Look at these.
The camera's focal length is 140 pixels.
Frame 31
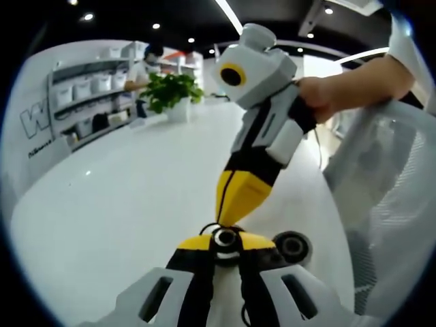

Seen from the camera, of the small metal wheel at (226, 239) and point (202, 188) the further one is point (202, 188).
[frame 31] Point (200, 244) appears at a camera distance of nine centimetres.
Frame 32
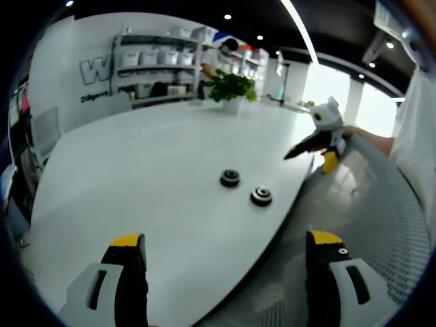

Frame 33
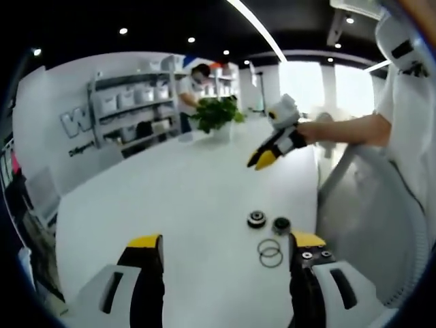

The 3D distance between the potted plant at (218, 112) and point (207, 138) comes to twenty-six centimetres.
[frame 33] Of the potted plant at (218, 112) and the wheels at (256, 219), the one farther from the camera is the potted plant.
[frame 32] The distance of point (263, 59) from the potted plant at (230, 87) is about four hundred thirty-three centimetres.
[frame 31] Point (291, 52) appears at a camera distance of three hundred forty-four centimetres.
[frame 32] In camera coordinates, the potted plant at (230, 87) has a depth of eighty-two centimetres.
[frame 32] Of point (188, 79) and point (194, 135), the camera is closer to point (194, 135).
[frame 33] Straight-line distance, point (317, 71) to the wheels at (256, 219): five hundred fifty-four centimetres.
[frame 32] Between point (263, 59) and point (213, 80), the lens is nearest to point (213, 80).
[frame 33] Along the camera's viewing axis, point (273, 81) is four hundred thirty-two centimetres out.
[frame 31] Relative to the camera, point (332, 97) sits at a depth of twelve centimetres.
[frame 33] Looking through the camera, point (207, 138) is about one hundred eight centimetres away.
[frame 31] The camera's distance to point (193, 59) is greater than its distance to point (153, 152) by two hundred eighty-nine centimetres.
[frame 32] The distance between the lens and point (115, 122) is sixty-six centimetres.
